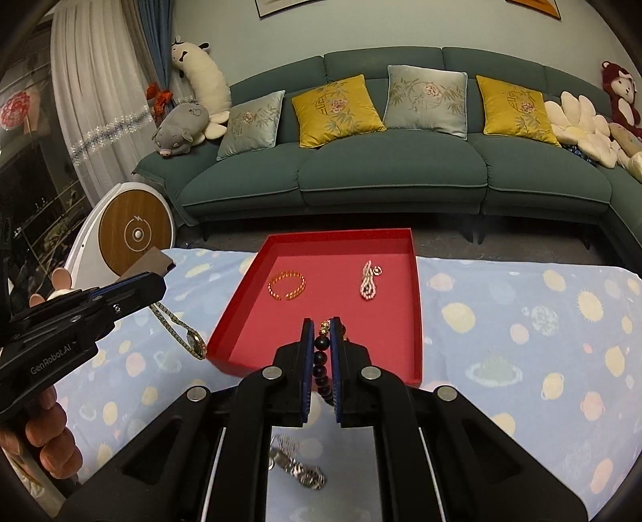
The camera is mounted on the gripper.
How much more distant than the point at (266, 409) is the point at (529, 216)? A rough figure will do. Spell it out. Six hundred twenty millimetres.
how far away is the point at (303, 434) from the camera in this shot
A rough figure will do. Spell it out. Two hundred ten millimetres.
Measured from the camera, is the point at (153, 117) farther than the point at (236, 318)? Yep.
